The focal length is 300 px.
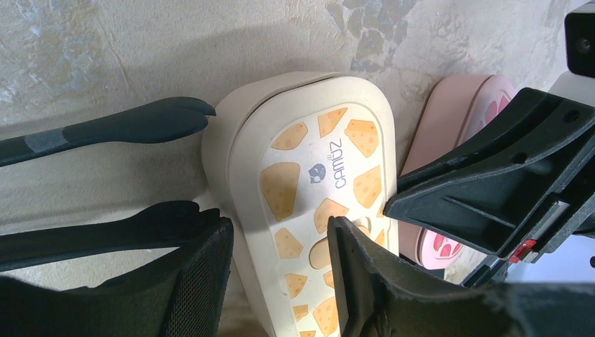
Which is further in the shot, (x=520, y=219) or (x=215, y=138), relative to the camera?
(x=520, y=219)

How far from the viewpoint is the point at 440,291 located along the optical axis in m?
0.066

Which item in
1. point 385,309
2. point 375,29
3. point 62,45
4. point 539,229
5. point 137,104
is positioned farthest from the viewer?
point 375,29

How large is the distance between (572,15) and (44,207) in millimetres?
301

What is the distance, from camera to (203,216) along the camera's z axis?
0.533 ft

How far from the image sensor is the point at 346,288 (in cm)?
11.9

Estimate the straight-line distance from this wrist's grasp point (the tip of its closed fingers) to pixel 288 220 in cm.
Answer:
0.6

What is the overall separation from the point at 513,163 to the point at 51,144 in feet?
0.738

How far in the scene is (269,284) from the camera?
161 millimetres

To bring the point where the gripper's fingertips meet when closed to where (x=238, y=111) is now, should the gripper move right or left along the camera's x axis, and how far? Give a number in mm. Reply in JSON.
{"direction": "left", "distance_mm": 21}

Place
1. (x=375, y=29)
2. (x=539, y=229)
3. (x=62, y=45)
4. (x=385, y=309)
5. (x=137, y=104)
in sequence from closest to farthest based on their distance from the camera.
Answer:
(x=385, y=309)
(x=62, y=45)
(x=137, y=104)
(x=539, y=229)
(x=375, y=29)

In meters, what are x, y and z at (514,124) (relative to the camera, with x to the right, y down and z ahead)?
(0.132, -0.029, 0.185)

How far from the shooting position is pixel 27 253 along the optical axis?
12.4 centimetres

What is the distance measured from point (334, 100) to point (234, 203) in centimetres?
6.9

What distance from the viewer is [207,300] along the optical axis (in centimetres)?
10.3

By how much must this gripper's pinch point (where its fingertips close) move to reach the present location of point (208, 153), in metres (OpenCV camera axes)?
(-0.040, -0.033, 0.005)

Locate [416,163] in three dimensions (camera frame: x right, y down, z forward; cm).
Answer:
(10.6, -0.7, 28.0)

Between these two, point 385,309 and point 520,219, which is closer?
point 385,309

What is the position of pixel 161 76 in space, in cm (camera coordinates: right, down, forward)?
(-6.9, -4.6, 14.6)

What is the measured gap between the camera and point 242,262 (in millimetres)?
168

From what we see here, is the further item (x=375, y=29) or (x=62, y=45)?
(x=375, y=29)

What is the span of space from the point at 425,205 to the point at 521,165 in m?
0.057

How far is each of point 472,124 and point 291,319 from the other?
0.211 metres

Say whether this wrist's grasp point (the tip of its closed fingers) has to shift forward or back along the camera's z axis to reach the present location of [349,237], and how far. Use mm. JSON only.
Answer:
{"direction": "back", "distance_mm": 27}

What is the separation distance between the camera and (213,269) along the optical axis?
0.110 meters

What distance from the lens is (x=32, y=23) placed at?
0.114 metres

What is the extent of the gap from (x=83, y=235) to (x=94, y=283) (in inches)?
1.36
